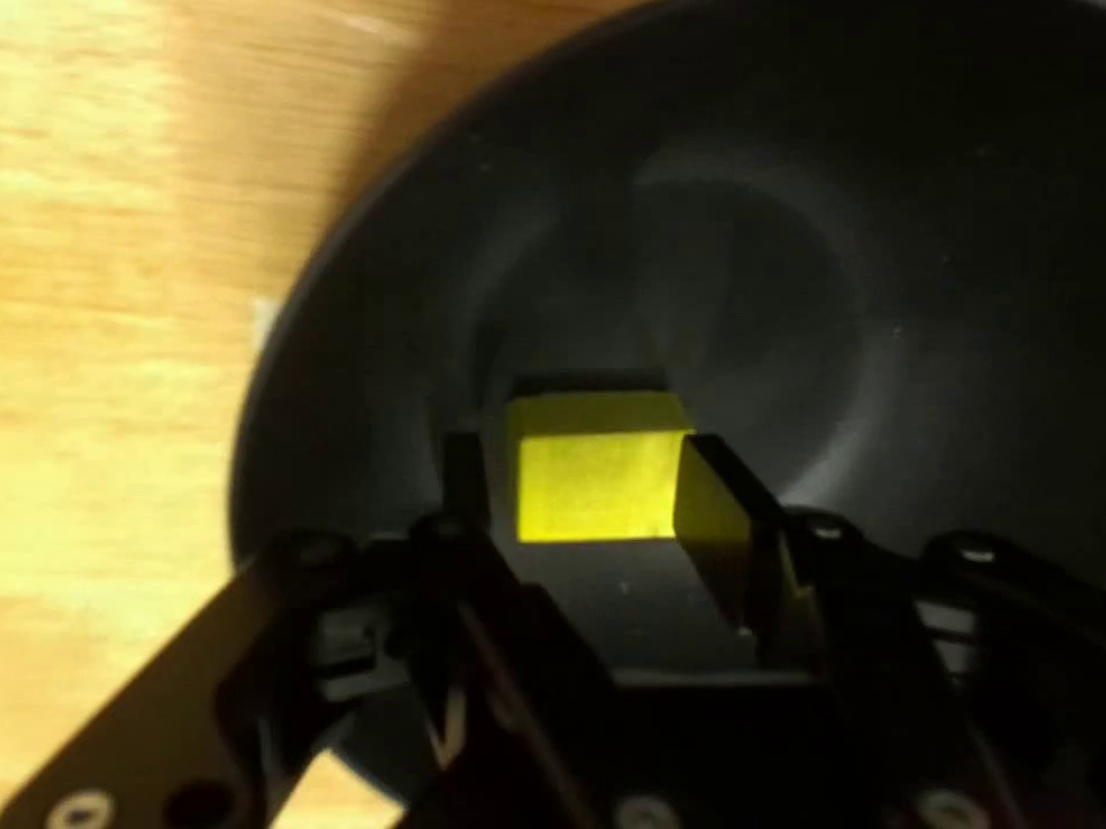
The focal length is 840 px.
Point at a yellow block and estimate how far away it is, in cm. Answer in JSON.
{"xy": [595, 439], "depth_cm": 17.0}
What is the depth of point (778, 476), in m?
0.200
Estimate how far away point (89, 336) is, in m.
0.184
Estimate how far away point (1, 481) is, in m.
0.201
